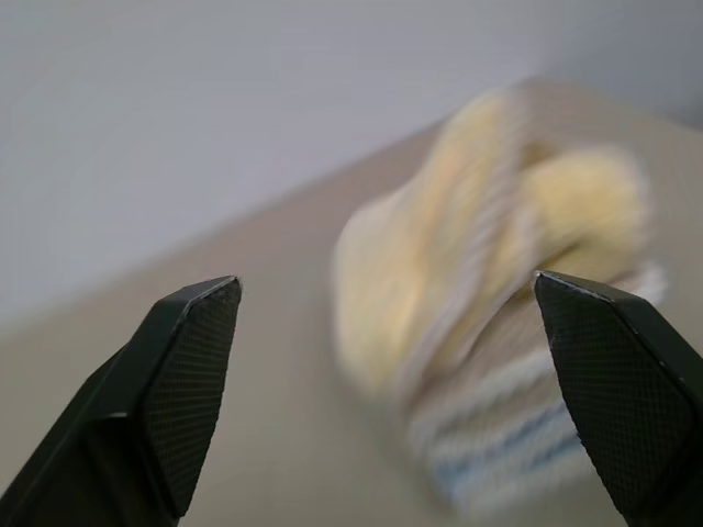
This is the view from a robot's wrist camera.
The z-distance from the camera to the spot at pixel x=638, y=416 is 7 cm.
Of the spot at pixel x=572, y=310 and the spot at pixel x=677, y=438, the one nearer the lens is the spot at pixel x=677, y=438.
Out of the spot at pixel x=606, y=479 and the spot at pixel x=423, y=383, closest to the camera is the spot at pixel x=606, y=479.
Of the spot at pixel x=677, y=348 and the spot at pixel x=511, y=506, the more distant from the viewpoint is the spot at pixel x=511, y=506.
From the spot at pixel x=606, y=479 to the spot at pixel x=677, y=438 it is 2 cm.
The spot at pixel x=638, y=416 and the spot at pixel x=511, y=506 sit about 15 cm from each other.
